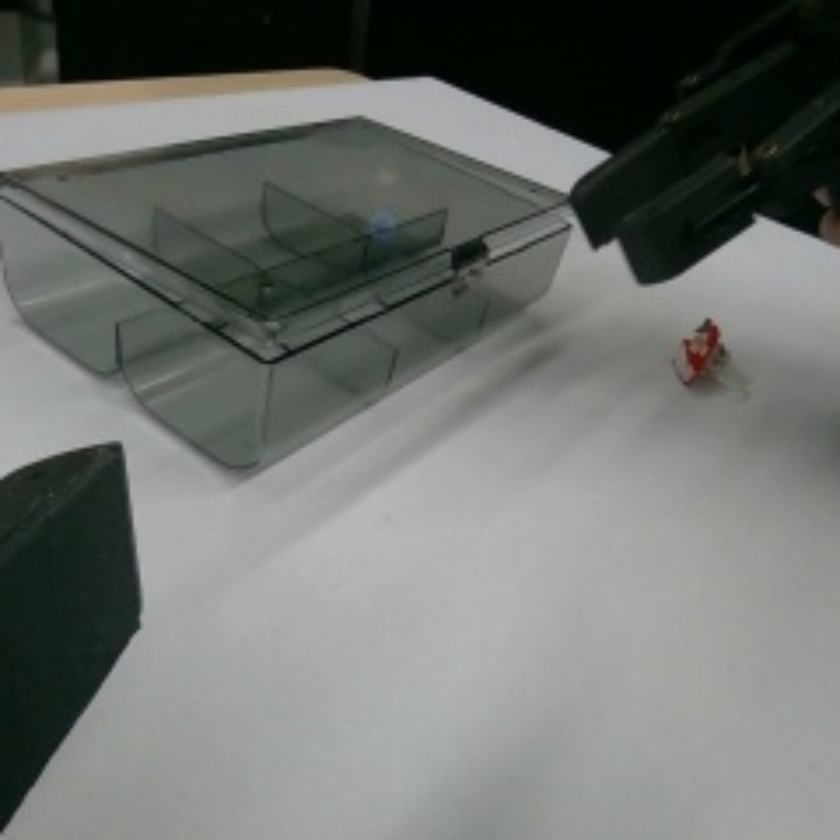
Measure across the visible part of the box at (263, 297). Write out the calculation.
Physical size ~ 19.7 cm
Edge pixels: (45, 332), (560, 251)
Apparent size = sqrt((560 - 45)**2 + (332 - 251)**2) = 521 px
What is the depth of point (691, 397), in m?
0.322
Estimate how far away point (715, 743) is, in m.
0.189
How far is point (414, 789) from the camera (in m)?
0.163
